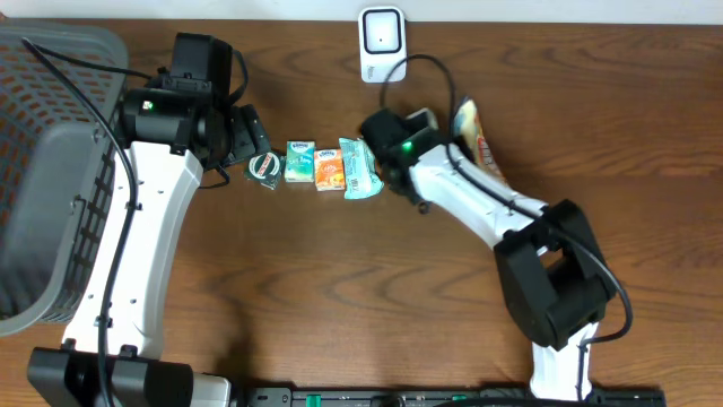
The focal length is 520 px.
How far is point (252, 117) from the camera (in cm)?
67.6
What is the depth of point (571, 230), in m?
0.489
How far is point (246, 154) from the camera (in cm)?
65.0
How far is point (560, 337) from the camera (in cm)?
50.7
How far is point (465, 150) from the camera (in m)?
0.810
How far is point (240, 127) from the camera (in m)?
0.648
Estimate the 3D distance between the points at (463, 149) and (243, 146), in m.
0.354
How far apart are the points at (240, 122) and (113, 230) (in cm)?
25.8
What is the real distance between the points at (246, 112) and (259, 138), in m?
0.039
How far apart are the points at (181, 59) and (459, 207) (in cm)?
33.5
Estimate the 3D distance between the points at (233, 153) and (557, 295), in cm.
41.0
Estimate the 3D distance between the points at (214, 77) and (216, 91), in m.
0.014
